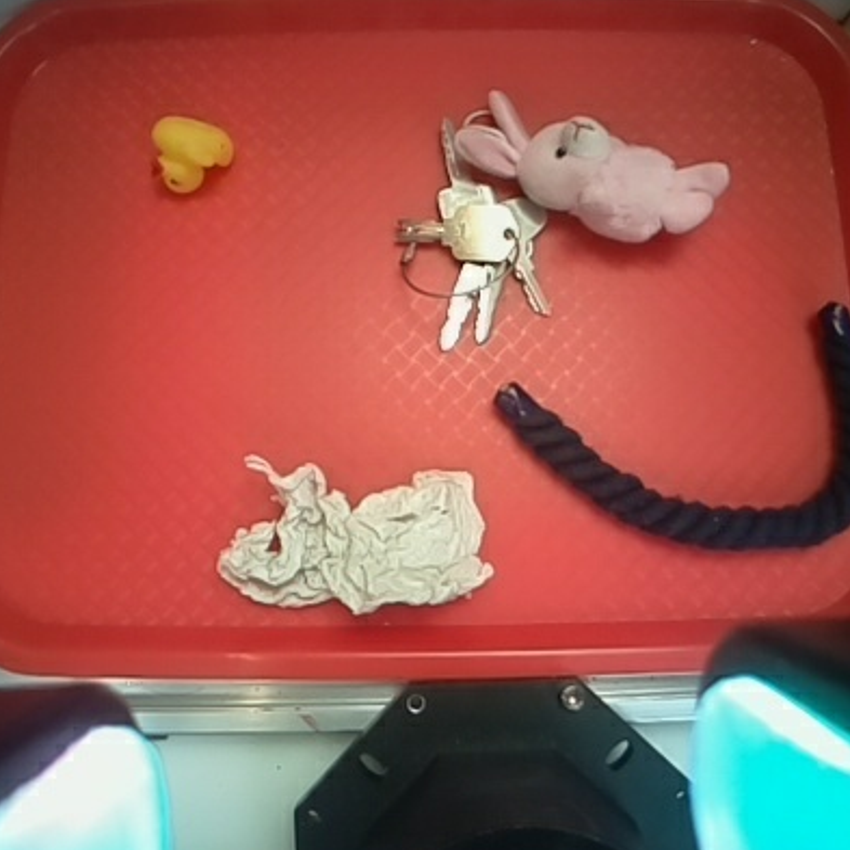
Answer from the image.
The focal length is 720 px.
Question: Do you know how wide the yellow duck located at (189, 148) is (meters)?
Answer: 0.03 meters

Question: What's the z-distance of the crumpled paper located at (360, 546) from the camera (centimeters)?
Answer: 26 centimeters

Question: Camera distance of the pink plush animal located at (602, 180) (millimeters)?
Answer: 272 millimeters

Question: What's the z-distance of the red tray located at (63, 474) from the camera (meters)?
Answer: 0.29 meters

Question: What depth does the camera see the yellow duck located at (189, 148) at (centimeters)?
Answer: 29 centimeters

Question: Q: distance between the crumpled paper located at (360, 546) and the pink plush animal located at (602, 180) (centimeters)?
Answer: 17 centimeters

